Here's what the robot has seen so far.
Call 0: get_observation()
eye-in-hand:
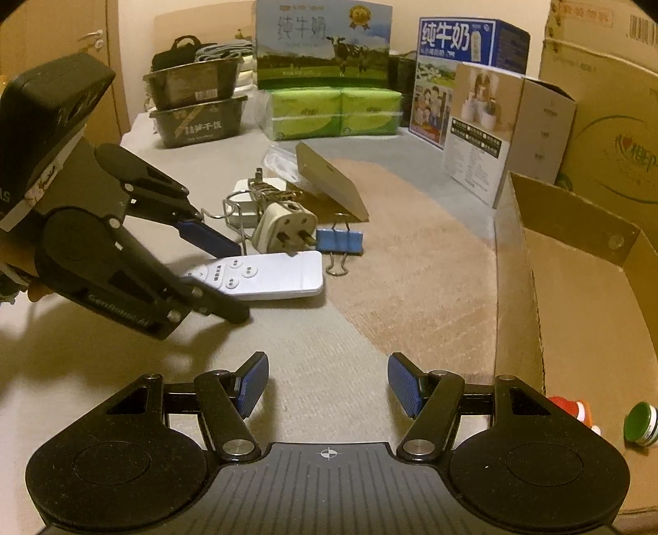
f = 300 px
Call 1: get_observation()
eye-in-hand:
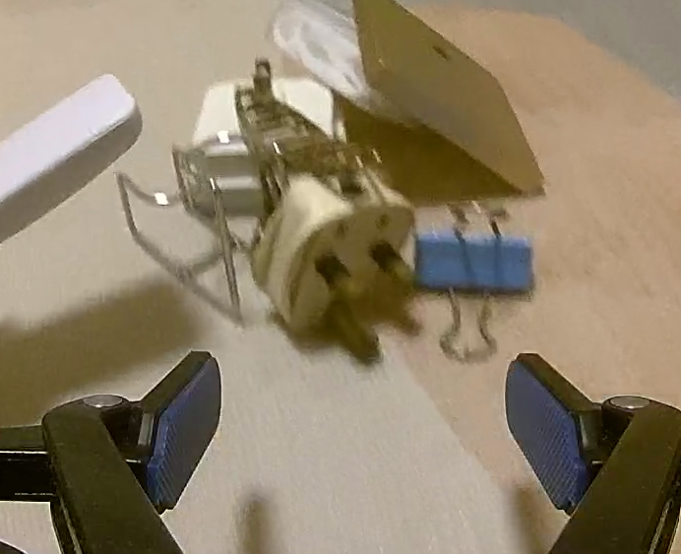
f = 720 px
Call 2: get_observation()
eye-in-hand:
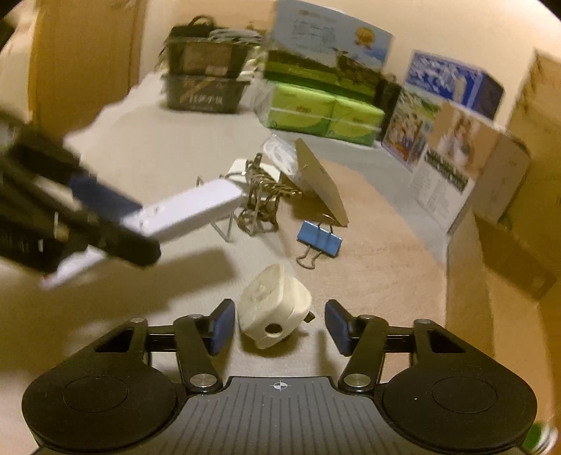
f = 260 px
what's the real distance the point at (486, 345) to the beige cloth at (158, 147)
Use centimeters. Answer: 43.4cm
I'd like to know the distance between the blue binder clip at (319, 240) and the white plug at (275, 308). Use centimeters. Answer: 12.5cm
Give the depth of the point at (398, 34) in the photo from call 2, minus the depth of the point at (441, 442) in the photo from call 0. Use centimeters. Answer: 109.3cm
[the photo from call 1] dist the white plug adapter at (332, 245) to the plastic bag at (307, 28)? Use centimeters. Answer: 14.4cm
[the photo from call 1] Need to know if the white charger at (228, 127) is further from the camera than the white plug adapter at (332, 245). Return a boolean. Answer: True
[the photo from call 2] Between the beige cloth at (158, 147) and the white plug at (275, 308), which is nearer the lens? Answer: The white plug
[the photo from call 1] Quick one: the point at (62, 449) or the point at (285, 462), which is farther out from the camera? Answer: The point at (285, 462)
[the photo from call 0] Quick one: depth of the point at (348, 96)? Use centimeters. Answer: 49.0cm
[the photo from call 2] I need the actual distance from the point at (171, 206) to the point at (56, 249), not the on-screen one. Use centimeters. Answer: 8.1cm
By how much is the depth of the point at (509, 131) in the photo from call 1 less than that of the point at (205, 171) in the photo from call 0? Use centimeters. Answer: 11.0cm
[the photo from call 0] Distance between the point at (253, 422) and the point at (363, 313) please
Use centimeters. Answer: 10.5cm
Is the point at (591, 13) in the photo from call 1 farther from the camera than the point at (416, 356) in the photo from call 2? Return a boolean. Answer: True
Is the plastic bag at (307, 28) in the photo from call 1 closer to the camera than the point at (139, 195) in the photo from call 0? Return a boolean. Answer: False
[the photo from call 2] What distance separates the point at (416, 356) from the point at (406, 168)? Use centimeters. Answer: 55.0cm
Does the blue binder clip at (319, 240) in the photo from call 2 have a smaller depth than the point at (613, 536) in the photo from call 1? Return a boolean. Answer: False
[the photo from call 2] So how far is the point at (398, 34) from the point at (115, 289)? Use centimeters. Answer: 190.5cm
